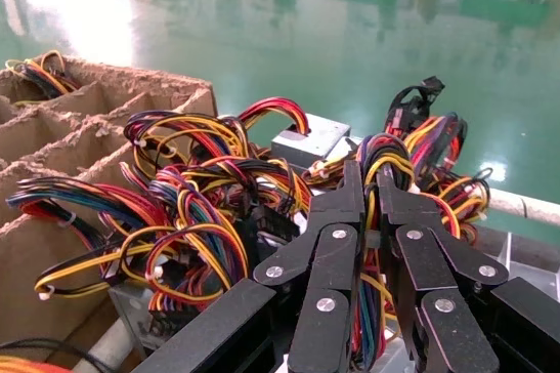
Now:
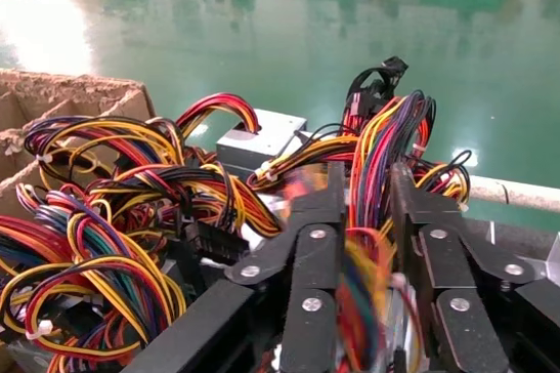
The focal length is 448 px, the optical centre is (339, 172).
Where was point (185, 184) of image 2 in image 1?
[255, 174]
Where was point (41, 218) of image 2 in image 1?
[154, 190]
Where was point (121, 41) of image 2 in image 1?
[166, 31]
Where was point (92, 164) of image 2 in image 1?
[170, 151]
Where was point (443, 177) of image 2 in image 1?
[467, 189]
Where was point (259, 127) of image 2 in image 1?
[309, 130]
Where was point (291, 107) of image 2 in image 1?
[327, 108]
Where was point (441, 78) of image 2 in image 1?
[475, 90]
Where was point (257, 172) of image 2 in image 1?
[310, 170]
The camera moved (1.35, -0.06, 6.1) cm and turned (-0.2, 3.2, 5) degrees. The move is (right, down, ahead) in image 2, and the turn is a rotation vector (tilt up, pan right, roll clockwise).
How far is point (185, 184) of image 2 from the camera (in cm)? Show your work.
Same point in image 1: (255, 174)
Lens distortion: small
With the camera's turn undone = (255, 174) rotated by (0.2, -3.2, -5) degrees = (229, 181)
Disparity in x = 229 − 185 = 44 px
Pixels from centre = 229 − 339 = -110 px
Depth = (focal length × move right − pixels from centre × move ahead) ÷ disparity = (448 × 1.35 − (-110) × 6.1) ÷ 44 = (604.8 − (-671)) ÷ 44 = 1275.8 ÷ 44 = 29.0 cm
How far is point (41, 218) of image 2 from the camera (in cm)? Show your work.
Same point in image 1: (154, 190)
Lens distortion: small
With the camera's turn undone = (154, 190) rotated by (0.2, -3.2, -5) degrees = (126, 206)
Disparity in x = 126 − 41 = 85 px
Pixels from centre = 126 − 339 = -213 px
Depth = (focal length × move right − pixels from centre × move ahead) ÷ disparity = (448 × 1.35 − (-213) × 6.1) ÷ 85 = (604.8 − (-1299.3)) ÷ 85 = 1904.1 ÷ 85 = 22.4 cm
